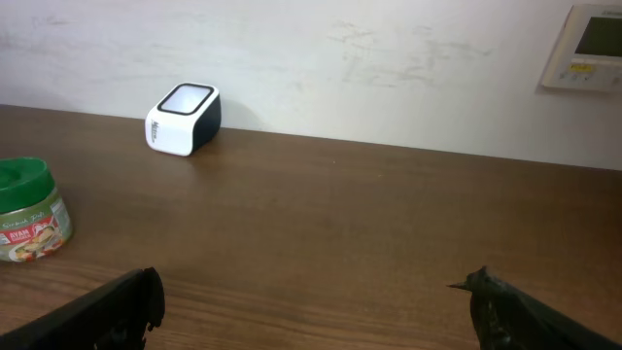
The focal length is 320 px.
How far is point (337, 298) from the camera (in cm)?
29.6
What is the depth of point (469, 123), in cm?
58.1
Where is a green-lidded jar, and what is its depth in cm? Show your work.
Pixel: (35, 223)
Edge pixels: (35, 158), (35, 258)
Apparent size = 258 - 158 = 100 px
Real size ≈ 9.8 cm
Distance = focal length * real size / apparent size = 320 * 9.8 / 100 = 31.4 cm
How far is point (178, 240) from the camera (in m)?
0.350
